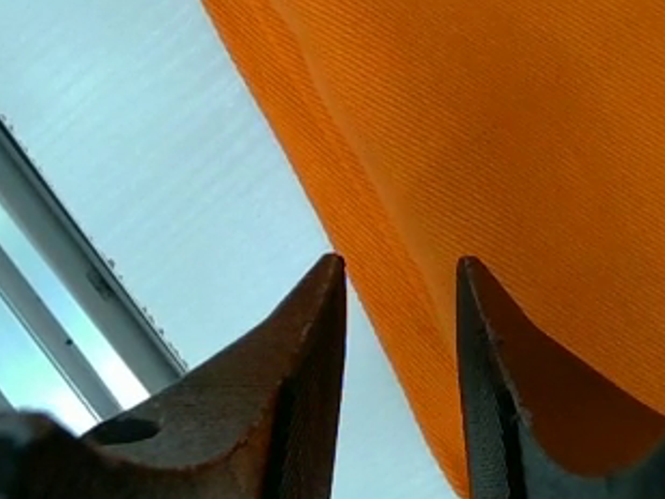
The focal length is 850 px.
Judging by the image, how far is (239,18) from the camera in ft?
0.705

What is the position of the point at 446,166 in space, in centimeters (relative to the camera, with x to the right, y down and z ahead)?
(2.7, -1.9, 19.4)

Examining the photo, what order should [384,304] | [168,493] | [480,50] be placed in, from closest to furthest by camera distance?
[168,493], [480,50], [384,304]

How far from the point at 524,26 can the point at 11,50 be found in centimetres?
14.3

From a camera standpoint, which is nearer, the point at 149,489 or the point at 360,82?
the point at 149,489

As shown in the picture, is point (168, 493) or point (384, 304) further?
point (384, 304)

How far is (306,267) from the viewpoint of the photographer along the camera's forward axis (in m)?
0.230

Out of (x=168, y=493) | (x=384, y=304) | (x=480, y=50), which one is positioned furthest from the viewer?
(x=384, y=304)

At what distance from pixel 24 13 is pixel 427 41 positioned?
0.117 metres

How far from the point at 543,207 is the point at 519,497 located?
0.462ft

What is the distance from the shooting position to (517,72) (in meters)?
0.190

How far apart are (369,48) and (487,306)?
92 millimetres

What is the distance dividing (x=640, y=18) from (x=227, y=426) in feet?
0.490

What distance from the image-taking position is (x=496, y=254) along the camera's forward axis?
197 mm

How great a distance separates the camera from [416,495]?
236 millimetres

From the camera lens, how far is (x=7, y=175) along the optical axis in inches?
9.80

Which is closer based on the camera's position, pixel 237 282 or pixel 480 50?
pixel 480 50

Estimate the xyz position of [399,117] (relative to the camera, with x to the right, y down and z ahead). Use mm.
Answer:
(16, -31, 194)

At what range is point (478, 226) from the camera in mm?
196

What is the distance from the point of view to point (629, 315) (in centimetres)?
19.5

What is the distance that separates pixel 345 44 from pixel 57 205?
0.103 meters

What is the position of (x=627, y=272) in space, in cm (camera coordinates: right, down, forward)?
(6.9, 0.5, 19.3)

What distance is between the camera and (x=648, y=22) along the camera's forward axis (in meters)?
0.185
